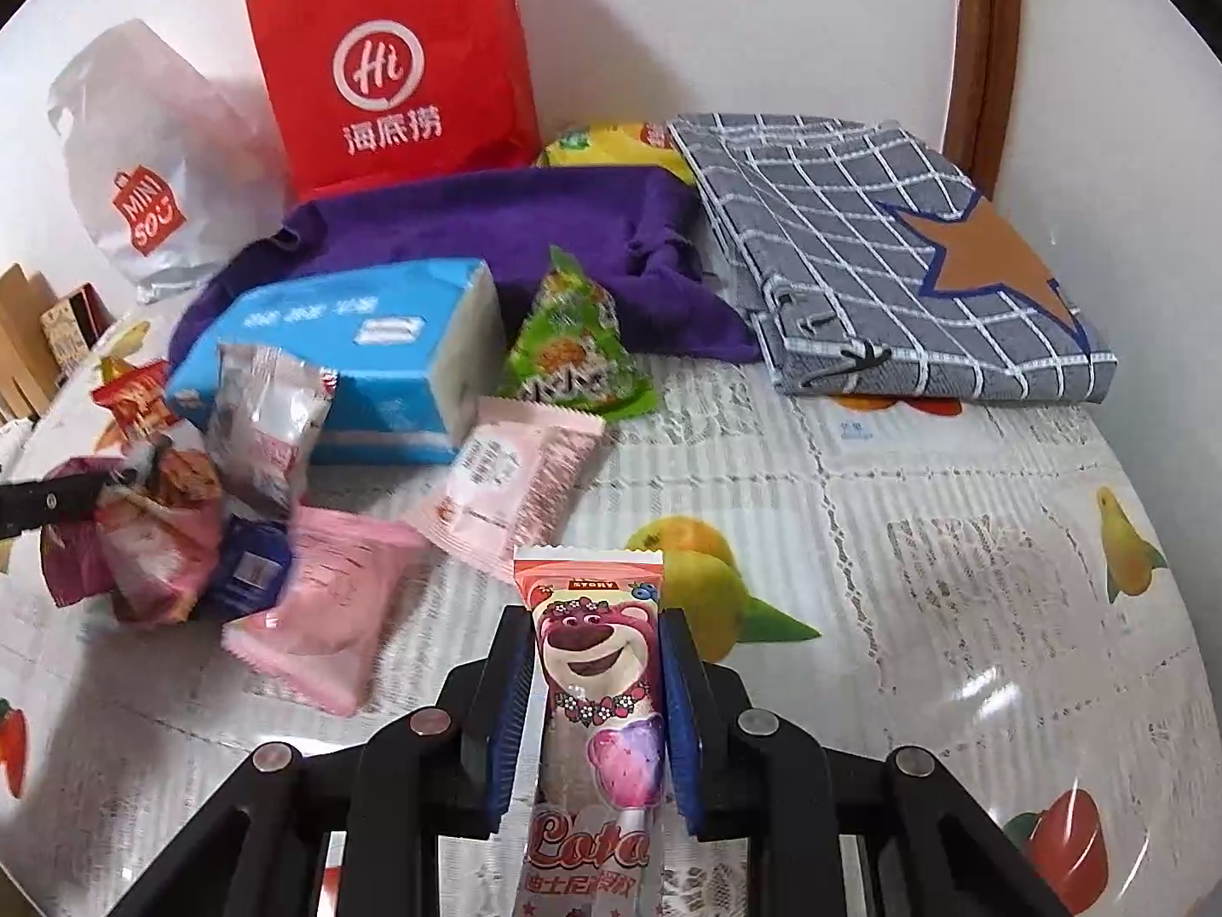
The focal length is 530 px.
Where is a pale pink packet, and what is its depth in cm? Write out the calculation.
Location: (499, 499)
Edges: (461, 446), (564, 510)
Apparent size = sqrt((564 - 461)**2 + (510 - 446)**2) = 121 px
Physical size ~ 4.6 cm
Depth = focal length * physical size / apparent size = 530 * 4.6 / 121 = 20.1 cm
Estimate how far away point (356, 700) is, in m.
0.150
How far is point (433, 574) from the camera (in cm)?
18.6
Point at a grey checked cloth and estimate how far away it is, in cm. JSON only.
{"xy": [803, 199], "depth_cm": 32.5}
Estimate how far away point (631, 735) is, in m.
0.090
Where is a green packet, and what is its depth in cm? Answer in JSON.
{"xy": [566, 357], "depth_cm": 20.5}
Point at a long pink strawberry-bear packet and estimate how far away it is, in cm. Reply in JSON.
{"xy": [604, 642], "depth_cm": 10.3}
